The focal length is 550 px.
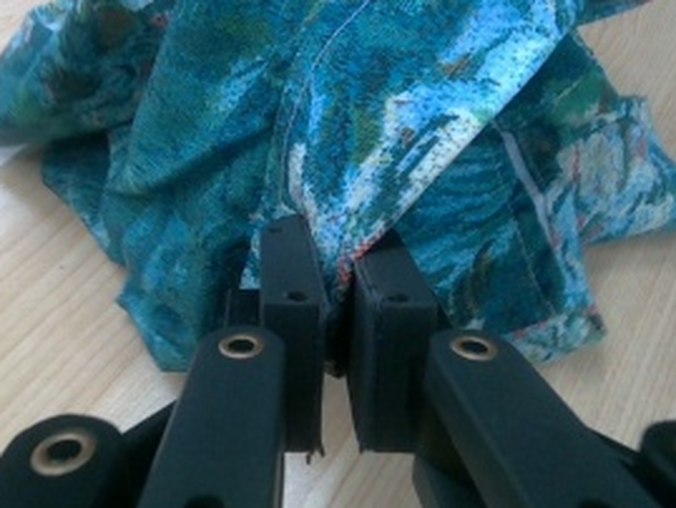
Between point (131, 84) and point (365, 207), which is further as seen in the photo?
point (131, 84)

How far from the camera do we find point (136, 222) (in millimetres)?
152

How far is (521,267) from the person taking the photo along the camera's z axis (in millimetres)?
146

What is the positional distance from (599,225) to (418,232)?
0.080 metres

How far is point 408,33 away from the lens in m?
0.089

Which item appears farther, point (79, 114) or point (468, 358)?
point (79, 114)

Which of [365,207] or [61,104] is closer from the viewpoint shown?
[365,207]

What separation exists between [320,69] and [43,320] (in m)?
0.137

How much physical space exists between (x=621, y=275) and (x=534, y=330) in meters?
0.047

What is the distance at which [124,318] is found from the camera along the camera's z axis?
0.173 meters

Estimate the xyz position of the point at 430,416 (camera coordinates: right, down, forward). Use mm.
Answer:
(12, 22, 77)

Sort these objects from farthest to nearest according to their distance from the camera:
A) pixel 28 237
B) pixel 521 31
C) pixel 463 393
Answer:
pixel 28 237
pixel 521 31
pixel 463 393

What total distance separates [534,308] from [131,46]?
0.132 meters

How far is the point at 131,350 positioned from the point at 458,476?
12.2 centimetres

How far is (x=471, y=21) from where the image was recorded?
88 mm

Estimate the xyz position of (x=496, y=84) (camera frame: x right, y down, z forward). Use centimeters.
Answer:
(2.4, -2.6, 8.7)

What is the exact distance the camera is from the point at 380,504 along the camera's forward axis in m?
0.141

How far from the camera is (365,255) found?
9.0cm

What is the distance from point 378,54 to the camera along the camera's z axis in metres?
0.089

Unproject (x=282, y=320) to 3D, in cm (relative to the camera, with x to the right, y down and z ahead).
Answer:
(-0.8, 0.9, 7.6)

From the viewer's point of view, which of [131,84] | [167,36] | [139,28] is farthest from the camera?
[131,84]

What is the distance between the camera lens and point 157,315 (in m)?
0.157

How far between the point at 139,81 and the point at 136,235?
50mm
